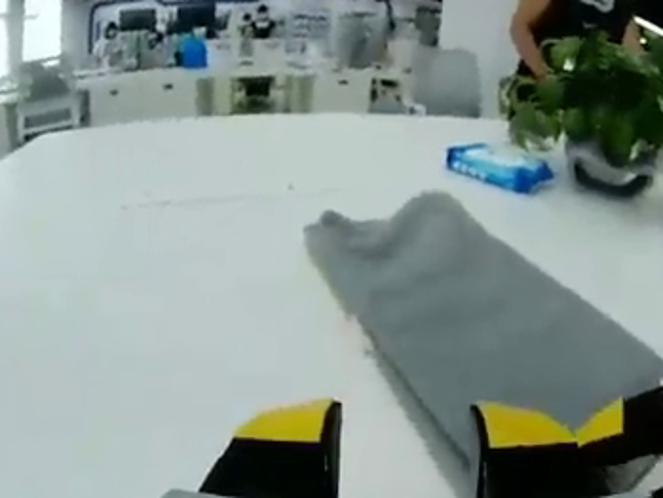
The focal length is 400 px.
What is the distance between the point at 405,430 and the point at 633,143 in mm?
561

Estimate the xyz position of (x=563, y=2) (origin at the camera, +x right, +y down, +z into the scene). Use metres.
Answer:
(0.820, -0.922, 1.103)

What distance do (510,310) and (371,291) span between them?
0.110 m

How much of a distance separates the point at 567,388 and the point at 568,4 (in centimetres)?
150.6

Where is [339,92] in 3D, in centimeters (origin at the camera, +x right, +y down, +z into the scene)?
(2.9, -106.5, 261.1)

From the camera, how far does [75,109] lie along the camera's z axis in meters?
2.095

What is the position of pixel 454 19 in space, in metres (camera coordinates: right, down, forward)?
(1.149, -2.280, 3.396)

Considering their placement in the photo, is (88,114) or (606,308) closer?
(606,308)

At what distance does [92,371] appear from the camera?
231 millimetres

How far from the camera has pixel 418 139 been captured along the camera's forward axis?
0.839 metres

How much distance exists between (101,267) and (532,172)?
59.4 cm

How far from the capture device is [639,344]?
23.0 centimetres

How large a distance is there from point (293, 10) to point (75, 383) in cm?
606.2

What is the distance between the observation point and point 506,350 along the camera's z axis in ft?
0.814

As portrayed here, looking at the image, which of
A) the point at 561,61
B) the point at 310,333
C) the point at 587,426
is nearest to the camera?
the point at 587,426

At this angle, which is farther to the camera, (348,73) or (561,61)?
(348,73)

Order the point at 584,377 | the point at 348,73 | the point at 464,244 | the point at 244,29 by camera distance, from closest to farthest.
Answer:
the point at 584,377 < the point at 464,244 < the point at 348,73 < the point at 244,29

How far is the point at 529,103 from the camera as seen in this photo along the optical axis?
60.8 cm

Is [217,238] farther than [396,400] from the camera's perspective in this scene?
Yes

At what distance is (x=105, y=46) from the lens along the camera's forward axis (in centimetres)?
440.5

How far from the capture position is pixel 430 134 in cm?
91.0

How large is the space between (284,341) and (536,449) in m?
0.213

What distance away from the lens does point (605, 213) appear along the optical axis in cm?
50.9
